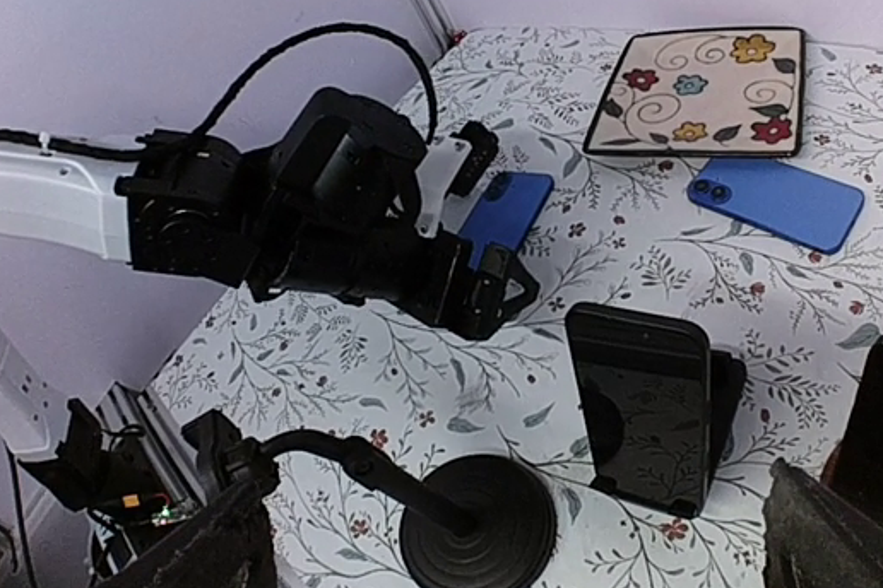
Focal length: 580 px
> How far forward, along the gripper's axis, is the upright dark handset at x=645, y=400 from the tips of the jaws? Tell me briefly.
Something like 14.6 cm.
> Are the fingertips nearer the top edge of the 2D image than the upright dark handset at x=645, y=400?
No.
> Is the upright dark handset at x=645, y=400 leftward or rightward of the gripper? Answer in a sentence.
I'm going with right.
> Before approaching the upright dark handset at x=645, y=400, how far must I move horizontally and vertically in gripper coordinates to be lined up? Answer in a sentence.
Go 6.6 cm to the right and 11.0 cm down.
